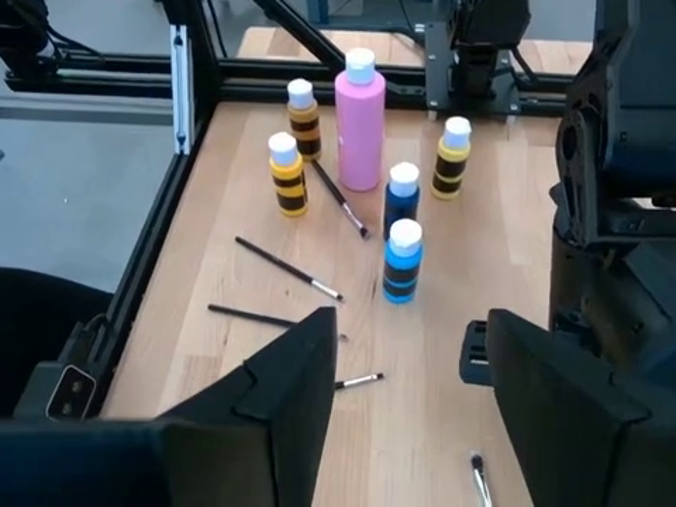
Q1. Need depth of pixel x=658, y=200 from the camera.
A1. around 9 inches

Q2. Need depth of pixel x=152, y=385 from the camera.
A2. around 17 inches

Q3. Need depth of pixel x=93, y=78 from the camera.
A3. around 26 inches

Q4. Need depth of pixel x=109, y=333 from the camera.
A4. around 18 inches

